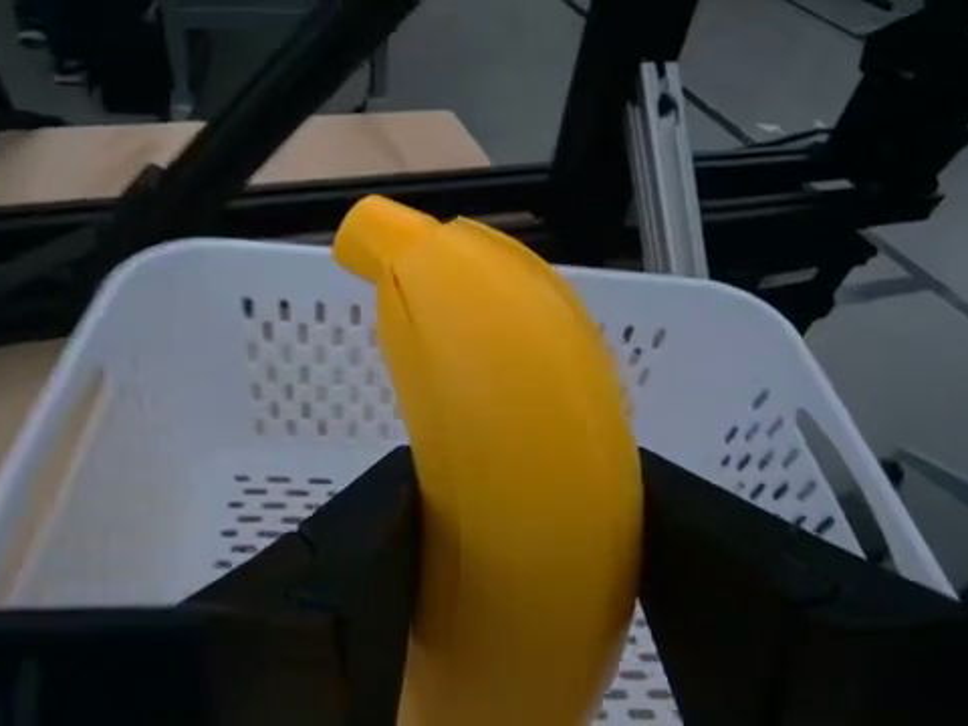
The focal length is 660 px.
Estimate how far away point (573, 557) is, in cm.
8.4
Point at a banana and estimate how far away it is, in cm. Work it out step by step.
Position in the image: (509, 444)
Endpoints: (416, 469), (633, 439)
Apparent size = sqrt((633 - 416)^2 + (469 - 439)^2) = 219 px
Real size ≈ 3.0 cm
Distance from the camera = focal length * real size / apparent size = 660 * 3.0 / 219 = 9.0 cm
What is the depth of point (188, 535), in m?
0.22
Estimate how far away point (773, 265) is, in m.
0.40
